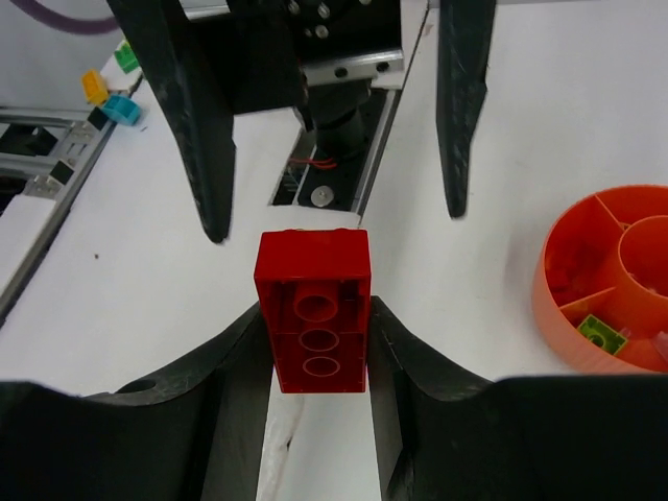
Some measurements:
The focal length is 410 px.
Input: what is distance of the spot at (245, 296) to the camera
Output: Somewhere near 481mm.
Input: In this picture, how far from the camera is the spot at (342, 17)?
Output: About 190mm from the camera.
Input: How far back from the spot at (318, 70) is the spot at (480, 161) along the optical axis?
Output: Just about 280mm.
